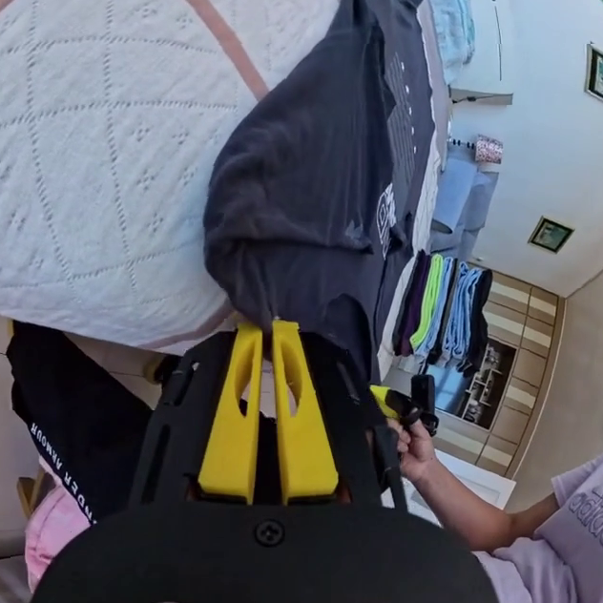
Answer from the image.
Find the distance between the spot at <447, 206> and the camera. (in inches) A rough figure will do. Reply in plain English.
From the viewpoint of this photo, the spot at <447, 206> is 66 in away.
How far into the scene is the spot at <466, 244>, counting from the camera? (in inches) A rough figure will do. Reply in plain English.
From the lens, the spot at <466, 244> is about 101 in away.
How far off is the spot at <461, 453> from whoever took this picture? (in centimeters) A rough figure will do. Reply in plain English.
The camera sees the spot at <461, 453> at a depth of 274 cm.
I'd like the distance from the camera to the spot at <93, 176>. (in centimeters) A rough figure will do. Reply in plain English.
Along the camera's viewing axis, the spot at <93, 176> is 7 cm out.
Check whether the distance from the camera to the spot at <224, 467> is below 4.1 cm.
no
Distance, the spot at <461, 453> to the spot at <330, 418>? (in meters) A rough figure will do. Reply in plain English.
The segment joining the spot at <461, 453> and the spot at <330, 418> has a length of 3.82 m.
